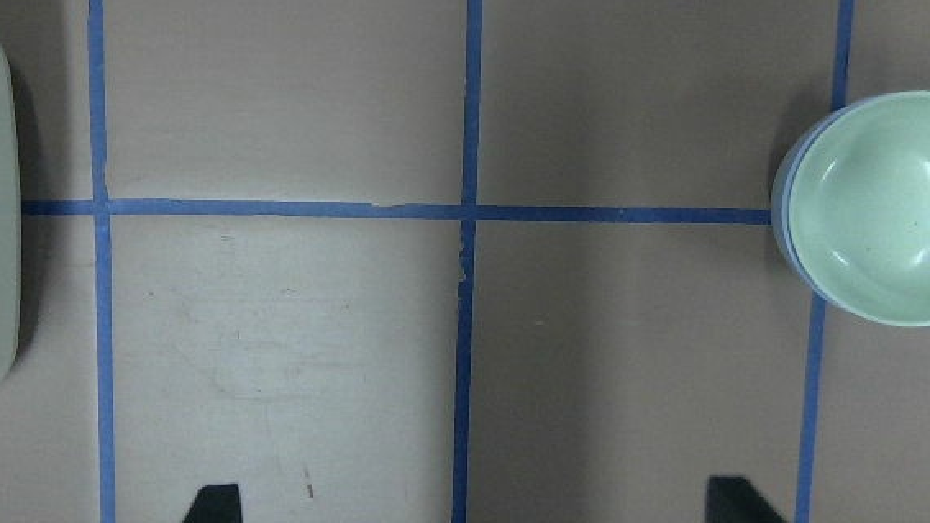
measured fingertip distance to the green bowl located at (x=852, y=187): 44 cm
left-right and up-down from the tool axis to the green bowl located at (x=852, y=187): right: 27 cm, then up: 4 cm
